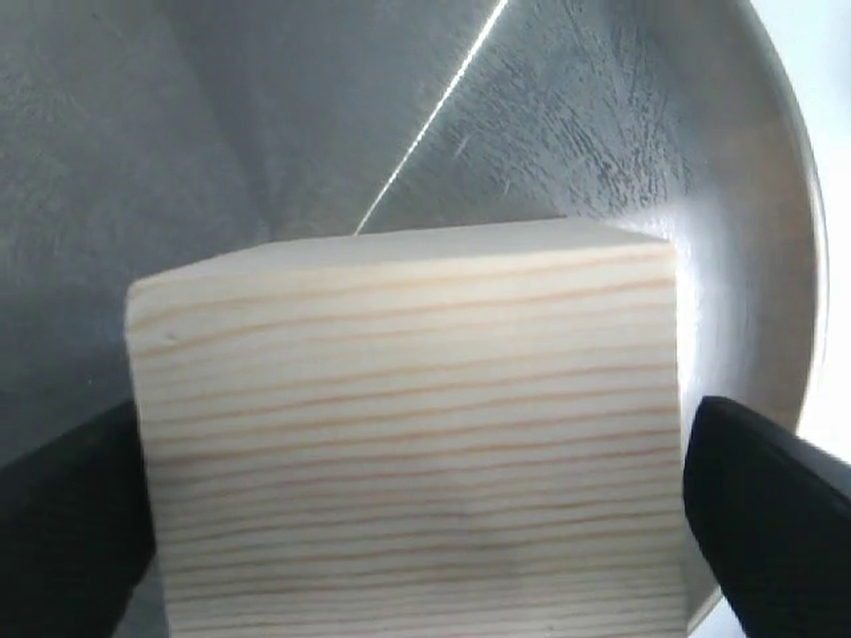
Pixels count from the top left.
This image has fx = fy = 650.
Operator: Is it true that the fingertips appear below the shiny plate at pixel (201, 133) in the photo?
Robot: Yes
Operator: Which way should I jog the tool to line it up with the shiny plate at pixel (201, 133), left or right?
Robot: Left
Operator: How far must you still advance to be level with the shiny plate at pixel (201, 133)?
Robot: 7.1 centimeters
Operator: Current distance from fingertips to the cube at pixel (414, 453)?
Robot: 3.4 centimeters
